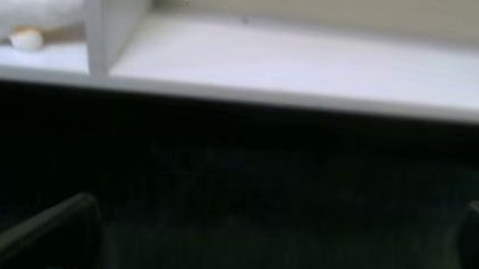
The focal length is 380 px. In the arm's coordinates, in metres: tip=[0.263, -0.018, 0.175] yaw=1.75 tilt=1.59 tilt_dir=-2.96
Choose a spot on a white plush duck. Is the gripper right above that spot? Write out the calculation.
White plush duck: at (2, 0)
Going straight down, the gripper lands: below the picture
Offset right in the picture ≈ -0.207 m
Offset up in the picture ≈ 0.198 m
Picture right, in the arm's axes = (cos(yaw), sin(yaw)) = (cos(1.75), sin(1.75)) = (-0.178, 0.984)
Picture up, in the arm's axes = (-sin(yaw), cos(yaw)) = (-0.984, -0.178)
Move = offset right * picture right + offset up * picture up = -0.207 * (-0.178, 0.984) + 0.198 * (-0.984, -0.178) = (-0.158, -0.239) m
Goal = tip + move = (0.263, -0.018) + (-0.158, -0.239) = (0.105, -0.257) m
Distance to move = sqrt((-0.158)^2 + (-0.239)^2) = 0.287 m
Lined up (within 0.02 m)? 0.287 >= 0.02, so no
